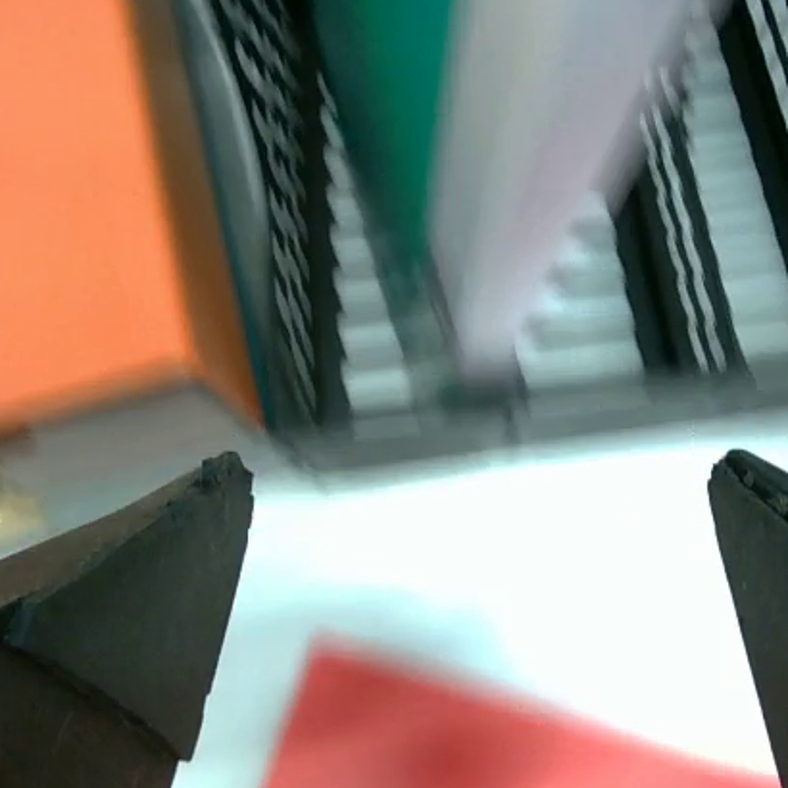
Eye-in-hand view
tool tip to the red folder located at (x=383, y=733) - 20.5cm
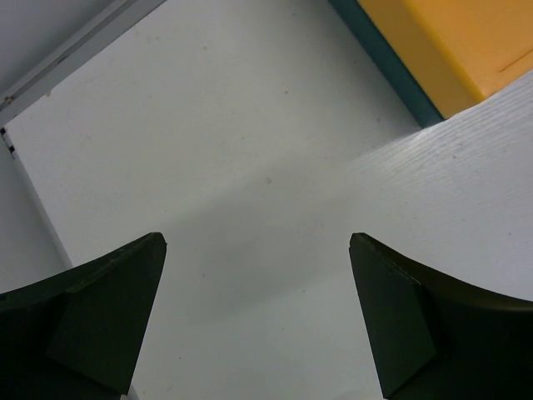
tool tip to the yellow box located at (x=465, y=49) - 15.1cm
